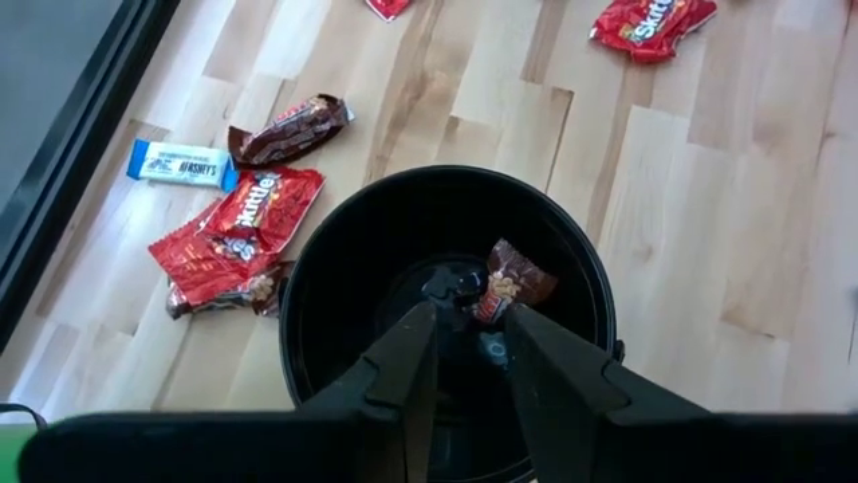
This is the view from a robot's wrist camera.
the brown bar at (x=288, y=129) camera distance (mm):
325
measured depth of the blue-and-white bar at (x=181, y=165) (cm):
34.2
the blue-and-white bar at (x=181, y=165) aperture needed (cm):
3.2
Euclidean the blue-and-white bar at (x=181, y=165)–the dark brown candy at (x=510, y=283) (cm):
27.6
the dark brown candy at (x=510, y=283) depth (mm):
238
